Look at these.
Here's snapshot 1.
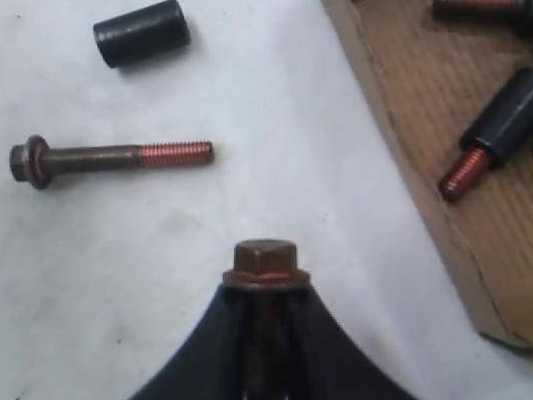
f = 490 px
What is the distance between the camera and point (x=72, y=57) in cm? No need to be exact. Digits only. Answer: 20
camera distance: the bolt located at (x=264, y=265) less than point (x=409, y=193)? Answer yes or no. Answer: yes
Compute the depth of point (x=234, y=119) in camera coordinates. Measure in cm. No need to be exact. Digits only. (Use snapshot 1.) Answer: 20
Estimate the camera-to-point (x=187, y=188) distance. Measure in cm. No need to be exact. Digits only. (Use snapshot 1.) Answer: 19
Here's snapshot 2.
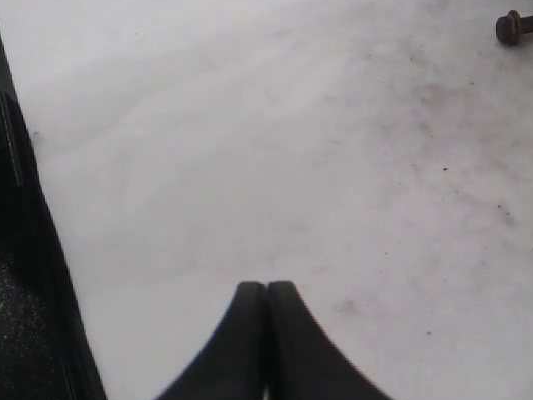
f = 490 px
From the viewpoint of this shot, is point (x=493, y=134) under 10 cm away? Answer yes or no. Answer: no
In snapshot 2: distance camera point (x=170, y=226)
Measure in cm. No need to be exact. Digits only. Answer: 30
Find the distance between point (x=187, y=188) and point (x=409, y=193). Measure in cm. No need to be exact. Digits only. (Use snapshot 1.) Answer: 9
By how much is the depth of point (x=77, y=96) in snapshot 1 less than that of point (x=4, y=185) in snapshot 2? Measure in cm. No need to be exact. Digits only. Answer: 15
